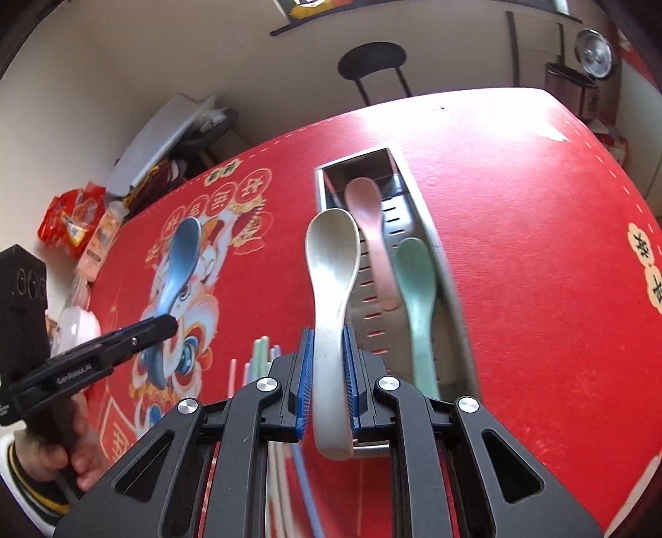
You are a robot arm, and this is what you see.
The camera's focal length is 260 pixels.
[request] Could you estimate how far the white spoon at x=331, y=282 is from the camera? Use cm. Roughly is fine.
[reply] 14 cm
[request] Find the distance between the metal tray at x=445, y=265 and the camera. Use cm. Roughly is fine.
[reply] 17 cm
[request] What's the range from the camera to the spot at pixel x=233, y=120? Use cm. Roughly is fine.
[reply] 88 cm
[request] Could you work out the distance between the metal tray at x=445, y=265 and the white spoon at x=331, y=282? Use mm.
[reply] 87 mm
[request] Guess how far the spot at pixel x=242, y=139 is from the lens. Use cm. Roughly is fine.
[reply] 107 cm
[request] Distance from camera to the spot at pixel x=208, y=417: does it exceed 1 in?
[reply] yep
